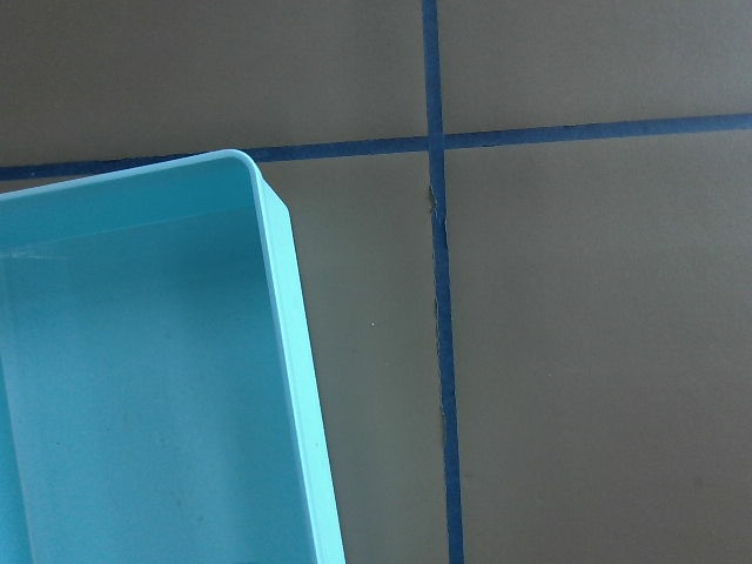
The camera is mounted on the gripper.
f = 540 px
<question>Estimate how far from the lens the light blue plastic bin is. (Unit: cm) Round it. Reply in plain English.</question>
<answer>It's roughly 38 centimeters from the lens.</answer>
